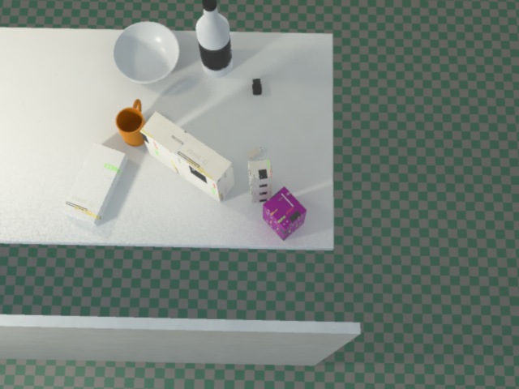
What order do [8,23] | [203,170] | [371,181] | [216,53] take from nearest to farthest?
[203,170], [216,53], [371,181], [8,23]

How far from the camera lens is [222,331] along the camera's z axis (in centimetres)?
133.1

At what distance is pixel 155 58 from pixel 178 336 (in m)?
0.750

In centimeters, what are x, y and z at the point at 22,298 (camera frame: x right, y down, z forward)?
(-80.1, 35.2, 251.1)

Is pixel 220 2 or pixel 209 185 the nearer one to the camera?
pixel 209 185

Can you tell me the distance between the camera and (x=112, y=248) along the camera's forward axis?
100.67 inches

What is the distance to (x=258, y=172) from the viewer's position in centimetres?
157.6

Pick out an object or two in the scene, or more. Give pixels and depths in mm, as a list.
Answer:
- box (260, 180): 1592 mm

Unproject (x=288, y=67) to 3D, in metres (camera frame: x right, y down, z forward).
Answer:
(0.072, -0.318, 1.861)

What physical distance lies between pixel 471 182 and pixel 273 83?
42.27 inches

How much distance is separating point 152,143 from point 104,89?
269 mm

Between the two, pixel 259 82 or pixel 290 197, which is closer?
pixel 290 197

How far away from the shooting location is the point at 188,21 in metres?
2.791

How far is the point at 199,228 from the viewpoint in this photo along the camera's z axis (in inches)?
68.89

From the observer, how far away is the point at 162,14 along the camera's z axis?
110.20 inches

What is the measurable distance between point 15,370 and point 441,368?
1.404m

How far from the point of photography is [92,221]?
5.631ft

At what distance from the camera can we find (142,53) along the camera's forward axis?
6.129 ft
